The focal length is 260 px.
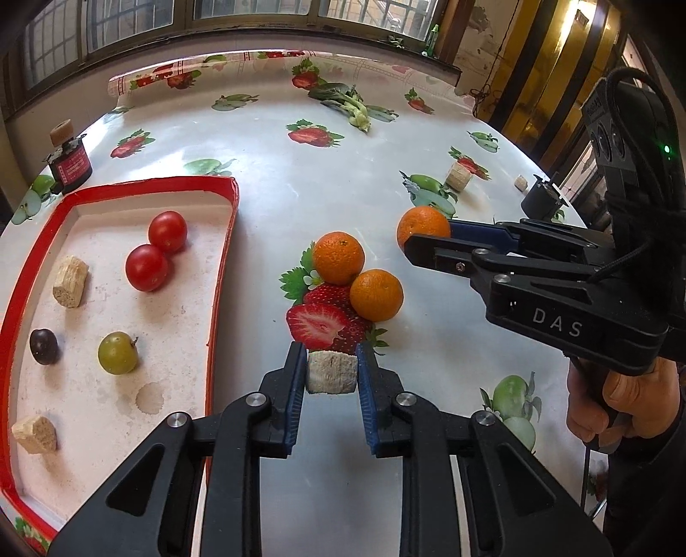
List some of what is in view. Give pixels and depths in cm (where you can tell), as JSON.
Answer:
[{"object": "green grape", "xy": [117, 352], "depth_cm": 11.1}, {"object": "red tray", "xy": [221, 253]}, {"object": "dark grape", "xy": [43, 346]}, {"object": "pale corn-cob chunk", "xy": [331, 372], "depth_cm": 10.7}]

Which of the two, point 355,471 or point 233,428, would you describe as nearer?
point 233,428

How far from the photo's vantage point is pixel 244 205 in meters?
0.22

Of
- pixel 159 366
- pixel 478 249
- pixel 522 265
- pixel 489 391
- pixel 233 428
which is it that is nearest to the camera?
pixel 233 428

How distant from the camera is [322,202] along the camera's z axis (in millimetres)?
237

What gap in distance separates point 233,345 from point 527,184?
0.53 m

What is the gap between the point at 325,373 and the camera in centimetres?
10.6

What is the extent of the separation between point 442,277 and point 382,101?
44.9 cm

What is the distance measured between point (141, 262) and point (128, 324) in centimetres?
4.4

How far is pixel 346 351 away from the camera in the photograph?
16.3cm

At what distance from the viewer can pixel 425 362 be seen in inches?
6.59

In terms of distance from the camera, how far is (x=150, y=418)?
11.3cm

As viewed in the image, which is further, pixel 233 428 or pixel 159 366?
pixel 159 366

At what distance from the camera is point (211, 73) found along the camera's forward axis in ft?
1.20

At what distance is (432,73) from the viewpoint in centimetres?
95.1

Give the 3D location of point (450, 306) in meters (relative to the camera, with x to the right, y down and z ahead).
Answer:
(0.098, 0.021, 0.197)

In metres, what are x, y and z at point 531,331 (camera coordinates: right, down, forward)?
(0.071, 0.018, 0.072)

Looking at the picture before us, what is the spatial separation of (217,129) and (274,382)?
13.69 inches
